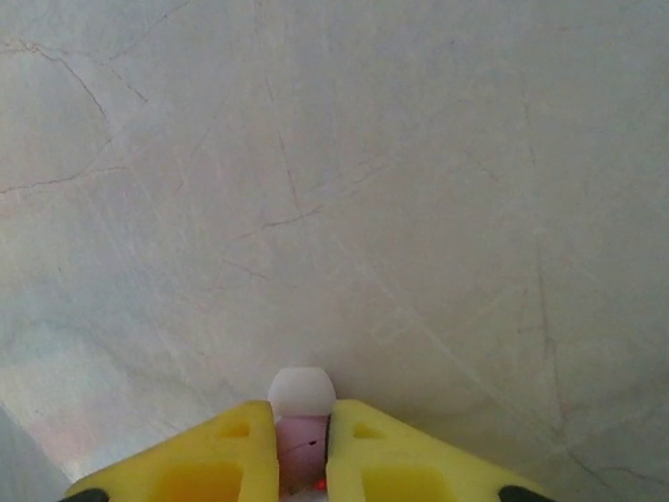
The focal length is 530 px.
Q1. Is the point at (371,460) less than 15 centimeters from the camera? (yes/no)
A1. yes

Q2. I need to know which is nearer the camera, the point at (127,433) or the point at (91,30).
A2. point at (91,30)

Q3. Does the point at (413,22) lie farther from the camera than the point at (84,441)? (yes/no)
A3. no

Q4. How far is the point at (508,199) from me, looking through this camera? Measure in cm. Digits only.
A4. 8

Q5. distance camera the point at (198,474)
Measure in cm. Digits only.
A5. 7

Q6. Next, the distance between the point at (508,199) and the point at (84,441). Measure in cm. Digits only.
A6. 15

